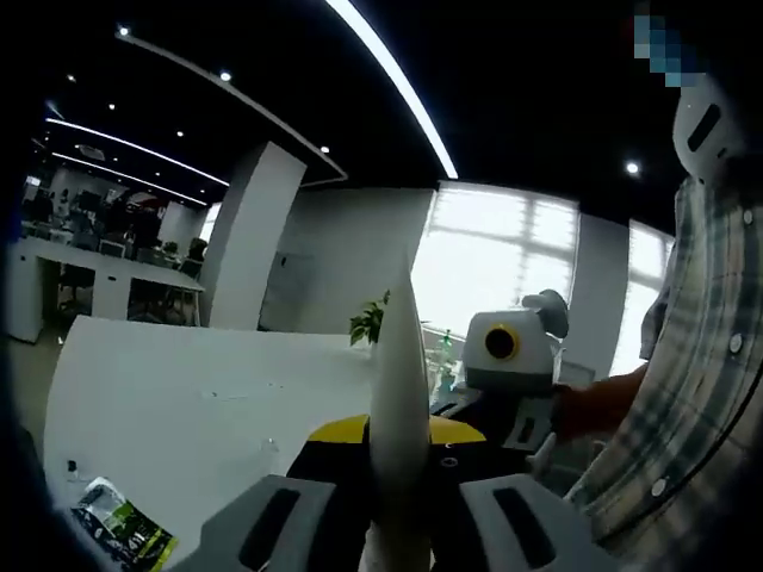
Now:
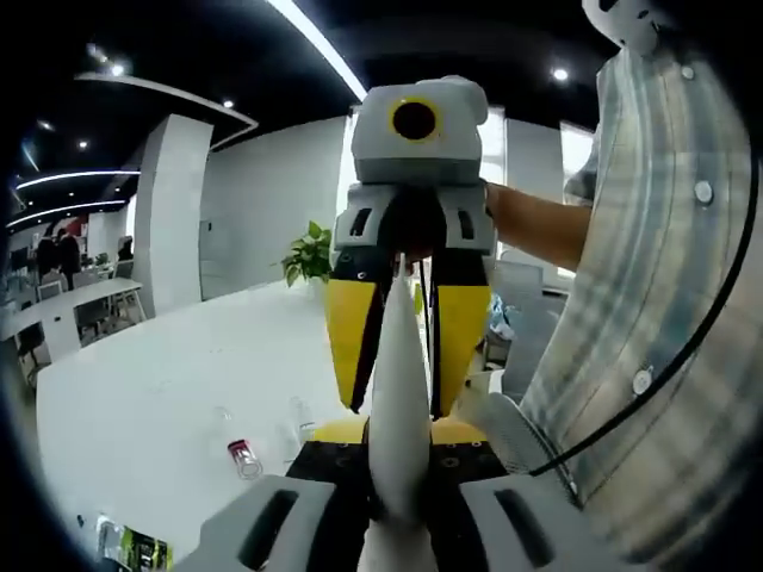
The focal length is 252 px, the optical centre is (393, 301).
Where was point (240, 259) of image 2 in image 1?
[305, 301]
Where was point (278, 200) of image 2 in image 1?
[355, 257]
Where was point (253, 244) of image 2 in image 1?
[321, 292]
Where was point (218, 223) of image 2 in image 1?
[293, 261]
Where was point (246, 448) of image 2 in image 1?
hidden
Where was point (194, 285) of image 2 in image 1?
[255, 312]
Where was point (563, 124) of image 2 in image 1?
[632, 221]
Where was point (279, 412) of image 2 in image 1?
hidden
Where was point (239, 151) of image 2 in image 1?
[327, 198]
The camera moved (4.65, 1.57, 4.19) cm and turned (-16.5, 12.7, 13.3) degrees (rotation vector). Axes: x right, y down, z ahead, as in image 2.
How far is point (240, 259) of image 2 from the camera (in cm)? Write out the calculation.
Match in image 1: (305, 301)
Lens distortion: too large to triangulate
Depth by eye ≈ 281.7 cm
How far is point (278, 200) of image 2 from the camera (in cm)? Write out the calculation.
Match in image 1: (355, 257)
Lens distortion: too large to triangulate
Depth by eye ≈ 260.4 cm
